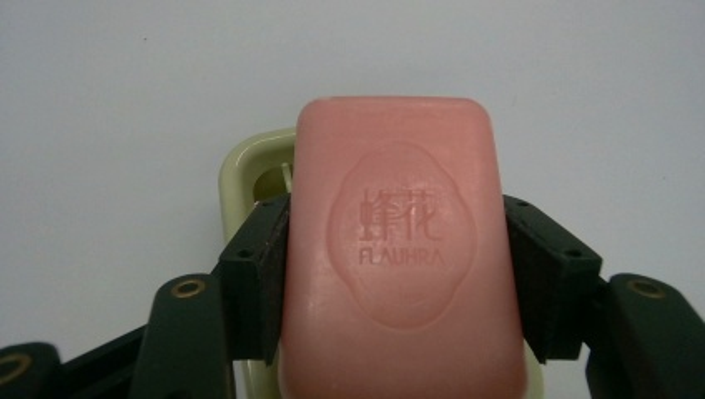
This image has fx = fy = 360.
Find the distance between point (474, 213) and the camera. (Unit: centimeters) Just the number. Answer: 7.1
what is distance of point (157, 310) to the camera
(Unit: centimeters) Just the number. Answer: 5.9
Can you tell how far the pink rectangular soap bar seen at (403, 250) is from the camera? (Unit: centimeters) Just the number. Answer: 6.7
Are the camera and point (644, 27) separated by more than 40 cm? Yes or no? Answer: No
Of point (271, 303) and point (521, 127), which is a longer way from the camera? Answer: point (521, 127)
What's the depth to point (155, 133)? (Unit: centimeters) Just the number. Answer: 17.8
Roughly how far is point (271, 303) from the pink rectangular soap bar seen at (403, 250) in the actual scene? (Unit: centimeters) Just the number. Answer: 2.8
